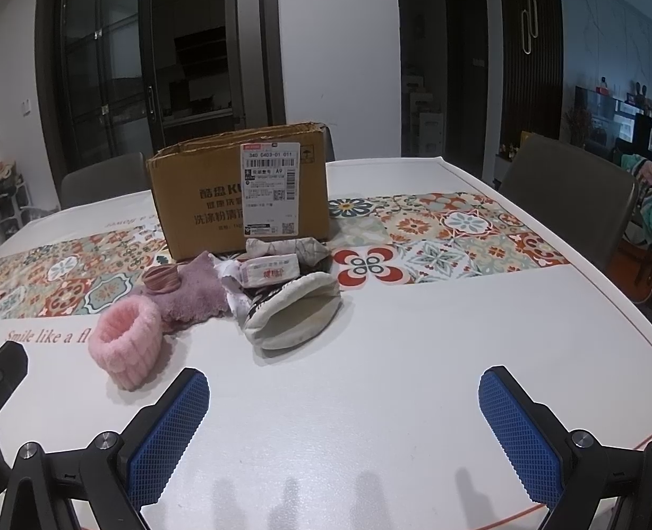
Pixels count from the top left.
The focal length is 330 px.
**Question:** From where the camera sits, does the spot at pixel column 203, row 307 lie nearer than the spot at pixel column 118, row 181? Return a boolean.
**Answer:** True

**Question:** depth of the spot at pixel column 202, row 196
Answer in a sentence.
**Answer:** The depth is 394 millimetres.

**Question:** The spot at pixel column 447, row 226 — depth? Tell me briefly.
**Answer:** Estimated at 476 millimetres.

**Question:** What distance separates the spot at pixel column 204, row 211 from the camera? Tell me briefly.
**Answer:** Estimated at 403 millimetres.

**Question:** Say whether the spot at pixel column 211, row 48 is located less than 1000 millimetres from the camera that shot this. Return a boolean.
**Answer:** False

**Question:** Give me the depth of the spot at pixel column 286, row 405. Answer in a sentence.
**Answer:** Its depth is about 233 millimetres.

